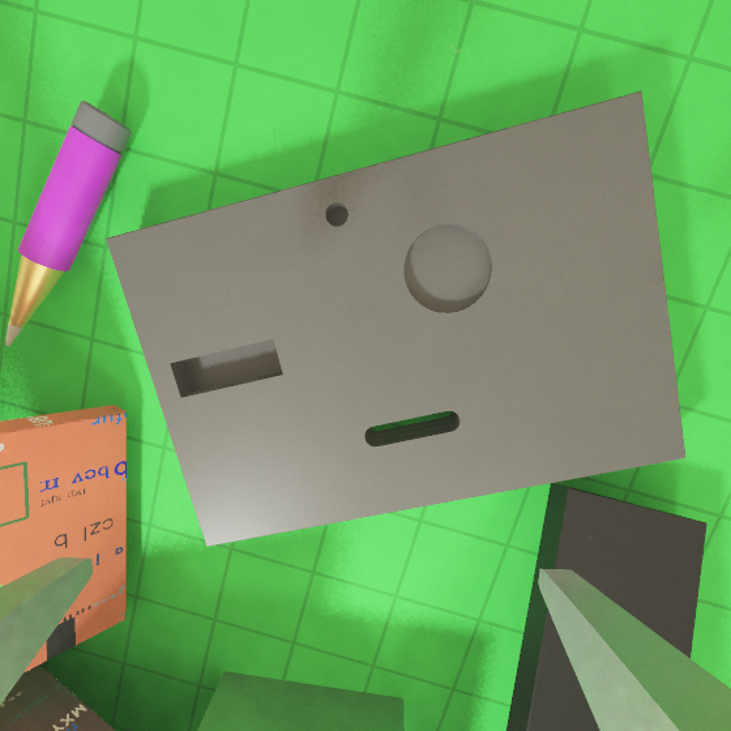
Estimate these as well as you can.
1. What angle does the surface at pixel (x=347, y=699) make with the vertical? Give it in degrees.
0
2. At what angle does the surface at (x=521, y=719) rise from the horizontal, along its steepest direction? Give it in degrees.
89
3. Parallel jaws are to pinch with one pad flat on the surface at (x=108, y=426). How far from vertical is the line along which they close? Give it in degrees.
56
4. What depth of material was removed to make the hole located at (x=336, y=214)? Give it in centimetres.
0.6
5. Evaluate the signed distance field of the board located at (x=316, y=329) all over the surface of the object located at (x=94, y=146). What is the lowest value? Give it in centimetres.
1.5
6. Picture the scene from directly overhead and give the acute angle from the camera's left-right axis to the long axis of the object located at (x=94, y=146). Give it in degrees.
58
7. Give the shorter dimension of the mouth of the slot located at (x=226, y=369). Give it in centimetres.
1.4
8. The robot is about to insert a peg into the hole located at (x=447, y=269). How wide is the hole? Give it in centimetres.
3.0
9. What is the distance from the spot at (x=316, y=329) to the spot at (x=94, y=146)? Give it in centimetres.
10.2
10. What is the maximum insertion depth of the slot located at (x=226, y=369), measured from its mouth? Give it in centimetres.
0.9
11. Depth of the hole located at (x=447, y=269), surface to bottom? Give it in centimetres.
0.4
